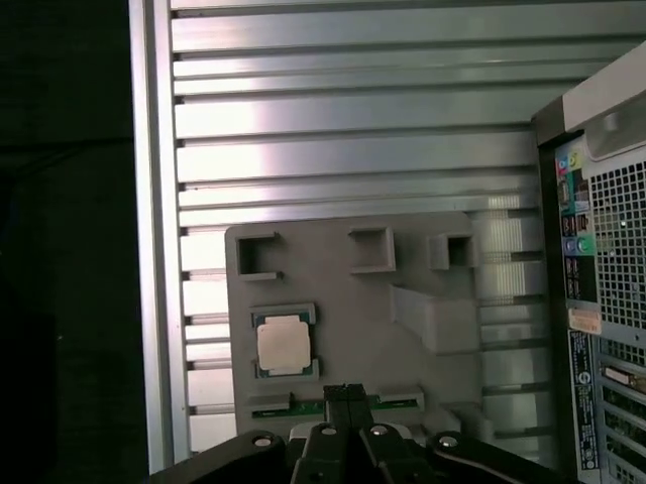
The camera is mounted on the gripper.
| the point at <512, 370> distance to camera | 35.9 cm. |
| the point at <506, 353> distance to camera | 35.9 cm. |
| the point at <272, 331> distance to camera | 33.5 cm. |
